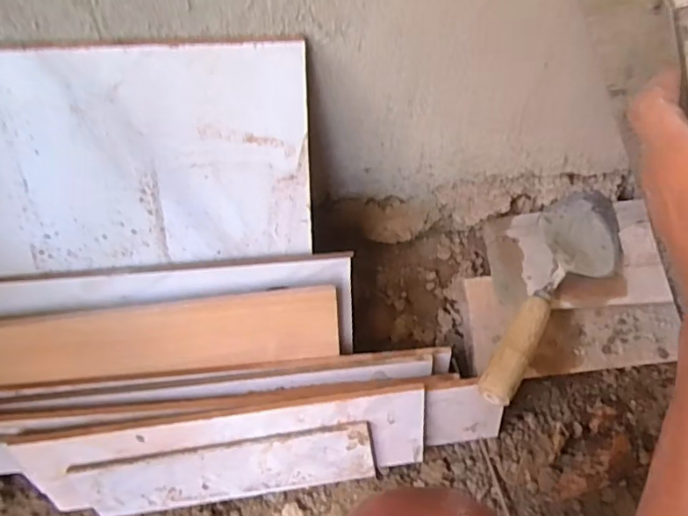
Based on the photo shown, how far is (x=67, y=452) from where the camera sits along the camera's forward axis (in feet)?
1.843

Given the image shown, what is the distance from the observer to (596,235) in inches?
23.44

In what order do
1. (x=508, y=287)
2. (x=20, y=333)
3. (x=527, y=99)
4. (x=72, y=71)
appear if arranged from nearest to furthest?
(x=72, y=71) < (x=527, y=99) < (x=20, y=333) < (x=508, y=287)

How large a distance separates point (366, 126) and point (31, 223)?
292 millimetres

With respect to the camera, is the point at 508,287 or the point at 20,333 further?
the point at 508,287

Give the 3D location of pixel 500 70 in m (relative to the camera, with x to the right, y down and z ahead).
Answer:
(0.121, -0.144, 0.433)

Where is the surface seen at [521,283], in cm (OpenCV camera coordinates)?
(18.9, 2.8, 59.8)

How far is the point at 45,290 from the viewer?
0.529m

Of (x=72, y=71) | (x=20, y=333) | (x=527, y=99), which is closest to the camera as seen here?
(x=72, y=71)

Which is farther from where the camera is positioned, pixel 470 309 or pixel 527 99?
pixel 470 309

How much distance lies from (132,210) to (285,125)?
0.501 feet

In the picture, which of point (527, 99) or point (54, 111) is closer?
point (54, 111)

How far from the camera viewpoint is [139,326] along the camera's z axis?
0.530 m

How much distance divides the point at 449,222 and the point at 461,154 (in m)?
0.139

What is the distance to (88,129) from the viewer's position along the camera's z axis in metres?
0.408

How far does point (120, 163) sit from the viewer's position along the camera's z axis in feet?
1.417

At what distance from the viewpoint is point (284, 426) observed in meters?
0.555

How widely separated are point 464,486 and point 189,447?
30.0 centimetres

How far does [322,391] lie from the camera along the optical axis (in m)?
0.561

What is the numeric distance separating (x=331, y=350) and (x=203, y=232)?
0.172m

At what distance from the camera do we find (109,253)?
0.502m

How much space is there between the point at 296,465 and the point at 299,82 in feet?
1.270

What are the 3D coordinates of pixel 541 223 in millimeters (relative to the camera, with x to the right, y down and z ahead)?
(207, -36, 586)
